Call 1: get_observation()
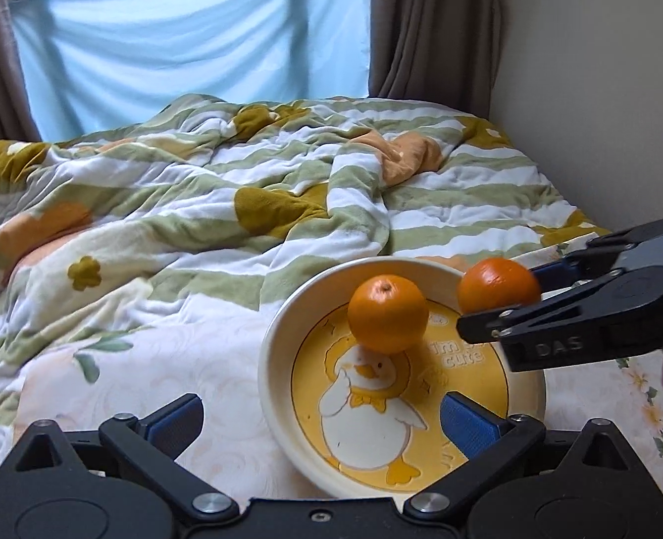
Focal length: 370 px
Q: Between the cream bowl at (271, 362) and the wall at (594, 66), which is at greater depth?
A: the wall
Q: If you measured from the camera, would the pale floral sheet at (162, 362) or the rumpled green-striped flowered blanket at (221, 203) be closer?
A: the pale floral sheet
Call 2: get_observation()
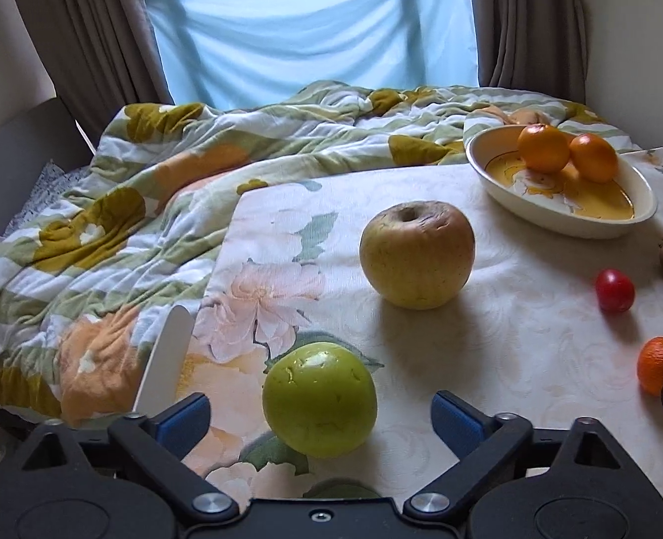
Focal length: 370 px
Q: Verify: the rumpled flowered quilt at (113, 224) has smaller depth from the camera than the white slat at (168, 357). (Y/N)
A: N
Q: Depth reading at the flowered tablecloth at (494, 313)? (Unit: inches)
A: about 8.7 in
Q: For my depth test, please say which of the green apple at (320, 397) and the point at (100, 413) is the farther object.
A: the point at (100, 413)
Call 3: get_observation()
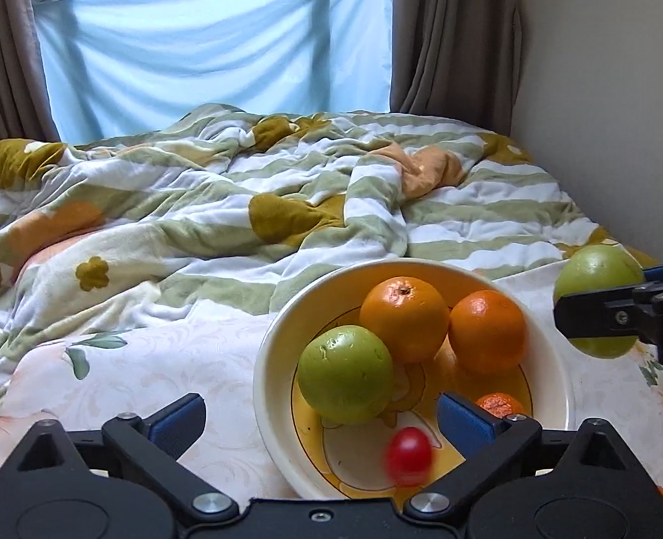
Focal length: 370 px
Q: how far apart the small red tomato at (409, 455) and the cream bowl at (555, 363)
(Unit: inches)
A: about 4.7 in
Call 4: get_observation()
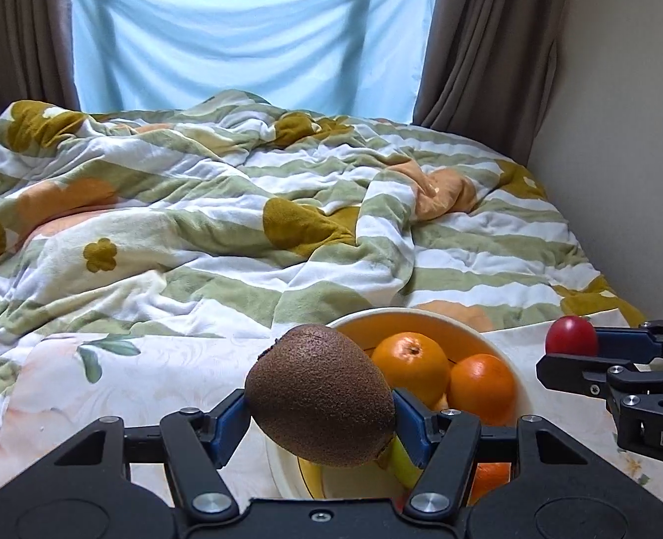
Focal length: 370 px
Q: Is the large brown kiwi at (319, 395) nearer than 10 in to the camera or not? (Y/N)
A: Y
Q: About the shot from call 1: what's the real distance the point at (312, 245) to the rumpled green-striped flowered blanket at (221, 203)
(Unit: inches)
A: about 8.3 in
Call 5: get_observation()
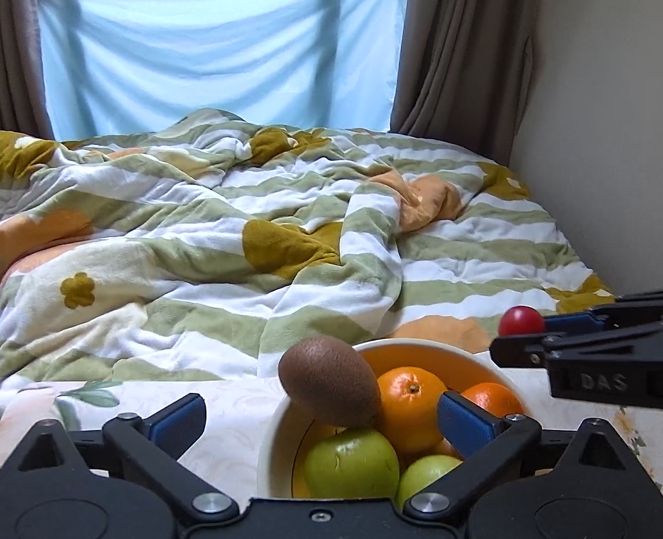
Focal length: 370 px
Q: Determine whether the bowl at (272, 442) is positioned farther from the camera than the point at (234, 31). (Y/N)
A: N
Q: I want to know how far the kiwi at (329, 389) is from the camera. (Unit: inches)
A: about 7.5 in
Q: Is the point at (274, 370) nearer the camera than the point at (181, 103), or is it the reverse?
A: the point at (274, 370)
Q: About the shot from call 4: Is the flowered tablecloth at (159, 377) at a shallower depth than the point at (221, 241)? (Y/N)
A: Y
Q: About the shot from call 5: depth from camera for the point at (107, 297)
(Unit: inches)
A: about 20.6 in
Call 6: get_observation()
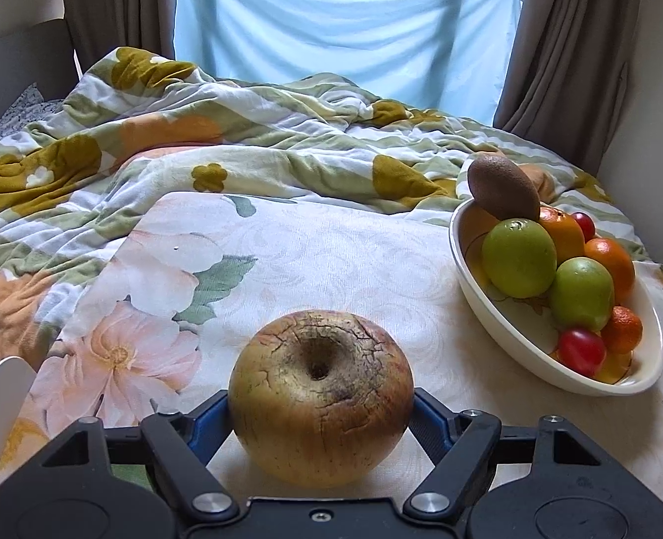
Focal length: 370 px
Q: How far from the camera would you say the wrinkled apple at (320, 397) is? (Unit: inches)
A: about 4.4 in
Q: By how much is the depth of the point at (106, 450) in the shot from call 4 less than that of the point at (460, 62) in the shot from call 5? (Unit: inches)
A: 38.8 in
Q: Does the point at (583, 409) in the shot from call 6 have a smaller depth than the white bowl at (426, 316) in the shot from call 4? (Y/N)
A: Y
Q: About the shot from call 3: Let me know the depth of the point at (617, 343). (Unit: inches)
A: about 4.8 in
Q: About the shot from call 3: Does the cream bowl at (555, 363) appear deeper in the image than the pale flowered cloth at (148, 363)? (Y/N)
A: N
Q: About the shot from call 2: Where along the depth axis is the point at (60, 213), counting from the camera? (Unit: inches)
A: about 30.3 in
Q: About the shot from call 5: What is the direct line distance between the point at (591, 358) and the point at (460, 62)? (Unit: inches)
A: about 49.0 in
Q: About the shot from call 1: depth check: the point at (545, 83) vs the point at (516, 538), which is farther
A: the point at (545, 83)
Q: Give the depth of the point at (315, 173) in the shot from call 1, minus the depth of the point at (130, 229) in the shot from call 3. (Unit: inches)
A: 6.9 in
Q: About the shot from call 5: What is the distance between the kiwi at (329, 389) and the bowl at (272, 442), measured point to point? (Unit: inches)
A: about 1.9 in
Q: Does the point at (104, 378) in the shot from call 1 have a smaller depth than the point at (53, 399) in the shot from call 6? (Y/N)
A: N
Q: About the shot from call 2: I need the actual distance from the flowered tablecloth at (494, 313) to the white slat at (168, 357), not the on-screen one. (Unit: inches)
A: about 8.1 in
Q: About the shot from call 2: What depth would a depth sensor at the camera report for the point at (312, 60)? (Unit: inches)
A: about 53.4 in
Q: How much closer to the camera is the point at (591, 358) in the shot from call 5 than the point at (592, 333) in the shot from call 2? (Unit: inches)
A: 3.2 in
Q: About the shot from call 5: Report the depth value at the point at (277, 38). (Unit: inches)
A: about 43.3 in
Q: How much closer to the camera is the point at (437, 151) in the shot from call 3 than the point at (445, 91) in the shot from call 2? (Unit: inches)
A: 10.0 in
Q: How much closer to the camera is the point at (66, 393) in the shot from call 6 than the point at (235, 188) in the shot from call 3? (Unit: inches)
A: 20.4 in
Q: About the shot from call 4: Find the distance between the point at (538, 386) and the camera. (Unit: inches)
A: about 11.3 in
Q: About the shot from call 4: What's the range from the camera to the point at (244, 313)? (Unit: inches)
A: about 20.6 in
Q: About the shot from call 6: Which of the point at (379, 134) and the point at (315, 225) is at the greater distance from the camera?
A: the point at (379, 134)
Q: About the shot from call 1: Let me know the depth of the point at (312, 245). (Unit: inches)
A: about 21.2 in
